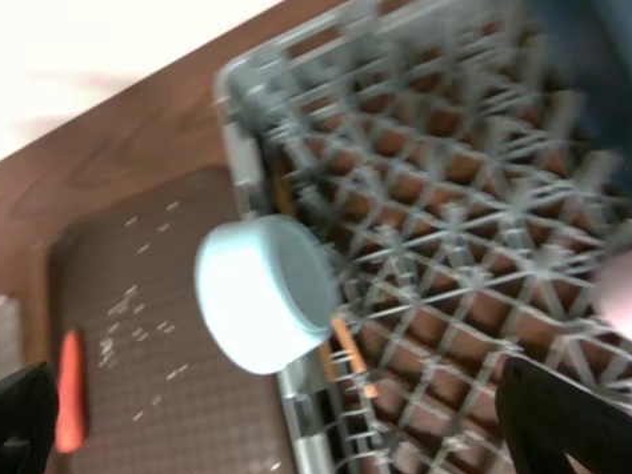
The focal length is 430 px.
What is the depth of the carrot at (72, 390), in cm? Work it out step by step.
True size ~ 14.0 cm
Endpoints: (72, 330), (72, 452)
Size in pixels = 452 - 330 = 122 px
Depth = focal length * true size / size in pixels = 430 * 14.0 / 122 = 49.3 cm
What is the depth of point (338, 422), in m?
0.390
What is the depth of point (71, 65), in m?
0.567
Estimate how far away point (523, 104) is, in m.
0.396
